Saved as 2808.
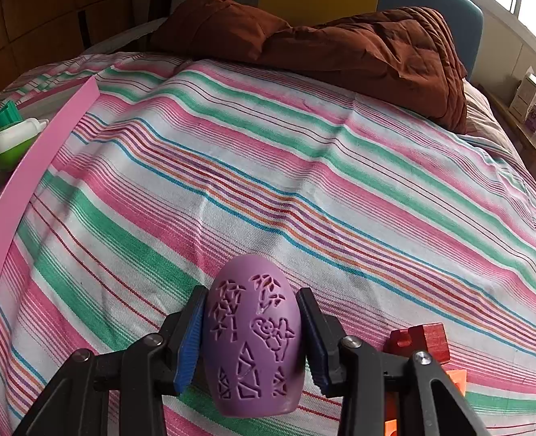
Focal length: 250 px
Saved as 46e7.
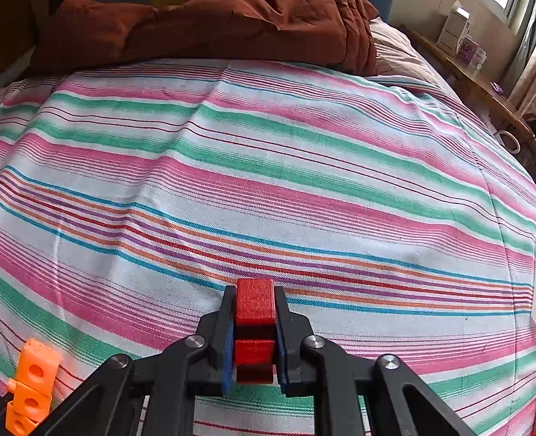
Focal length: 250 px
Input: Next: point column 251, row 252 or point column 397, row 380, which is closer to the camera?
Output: Point column 397, row 380
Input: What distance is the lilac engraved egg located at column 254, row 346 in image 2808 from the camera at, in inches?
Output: Around 3.3 inches
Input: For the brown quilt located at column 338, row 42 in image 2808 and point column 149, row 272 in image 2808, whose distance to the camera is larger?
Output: The brown quilt located at column 338, row 42 in image 2808
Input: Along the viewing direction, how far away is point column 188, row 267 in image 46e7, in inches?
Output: Around 4.8 inches
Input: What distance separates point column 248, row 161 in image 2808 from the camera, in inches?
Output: Around 6.9 inches
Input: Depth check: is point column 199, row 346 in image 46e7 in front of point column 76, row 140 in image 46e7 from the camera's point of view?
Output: Yes
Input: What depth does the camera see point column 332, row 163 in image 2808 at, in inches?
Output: Around 7.3 inches
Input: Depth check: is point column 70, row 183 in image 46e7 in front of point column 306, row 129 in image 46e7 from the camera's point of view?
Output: Yes
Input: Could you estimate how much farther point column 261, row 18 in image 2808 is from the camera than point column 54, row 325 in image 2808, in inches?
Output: Around 6.6 inches
